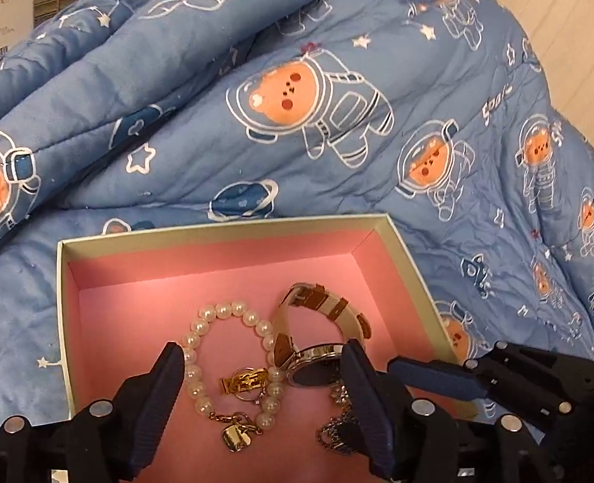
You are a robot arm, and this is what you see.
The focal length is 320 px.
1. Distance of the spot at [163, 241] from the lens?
about 14.5 centimeters
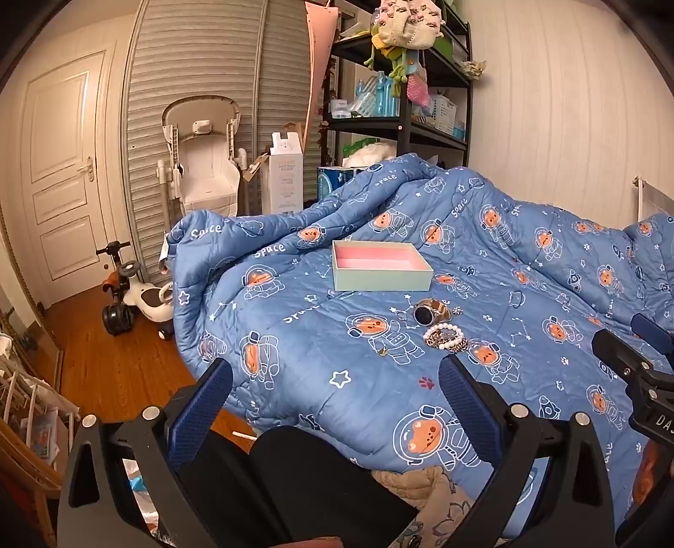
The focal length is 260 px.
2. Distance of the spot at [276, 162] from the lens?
about 77.3 centimeters
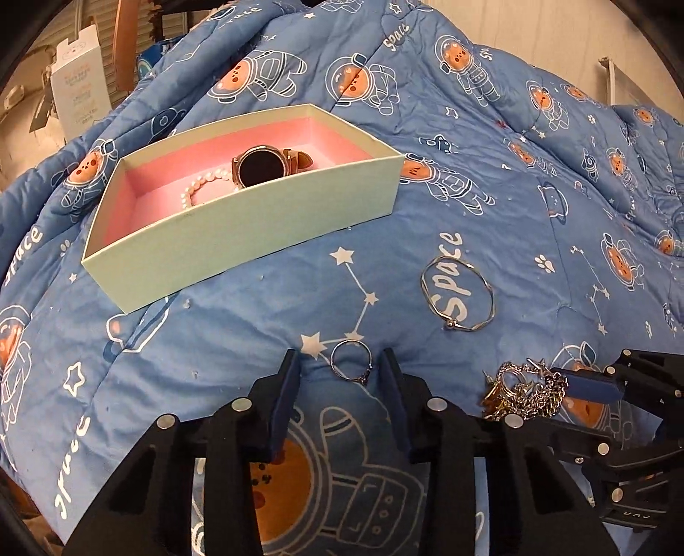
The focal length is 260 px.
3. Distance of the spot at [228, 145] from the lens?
about 21.2 centimeters
